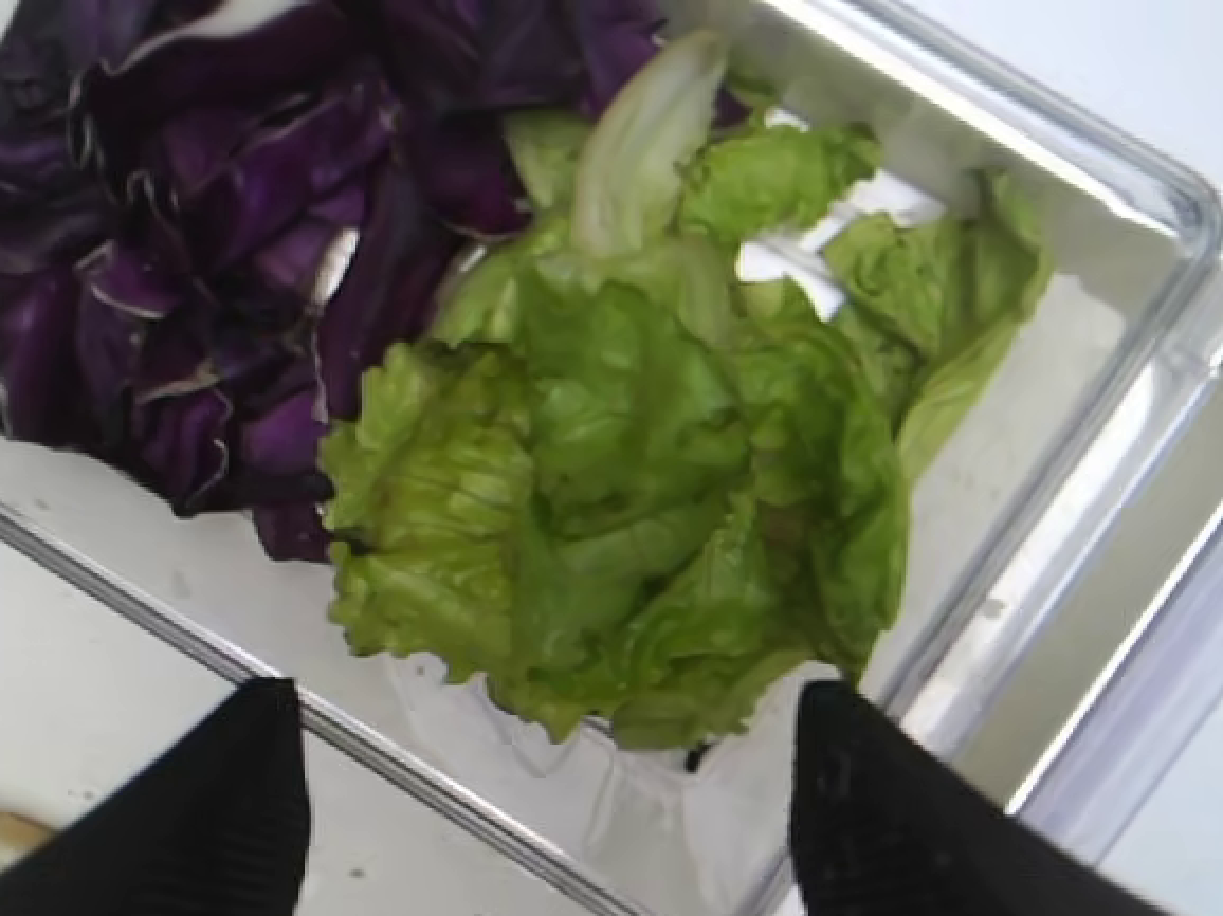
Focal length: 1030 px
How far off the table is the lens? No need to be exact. The camera is at 20 cm.
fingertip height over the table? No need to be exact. The drop is 9 cm.
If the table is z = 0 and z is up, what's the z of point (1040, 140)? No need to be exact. It's 4 cm up.
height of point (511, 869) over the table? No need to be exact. It's 0 cm up.
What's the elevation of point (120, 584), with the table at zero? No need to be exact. It's 0 cm up.
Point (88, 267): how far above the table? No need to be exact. It's 2 cm up.
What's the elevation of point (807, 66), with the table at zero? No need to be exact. It's 2 cm up.
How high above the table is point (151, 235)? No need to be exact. It's 3 cm up.
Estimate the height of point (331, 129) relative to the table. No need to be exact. Its height is 2 cm.
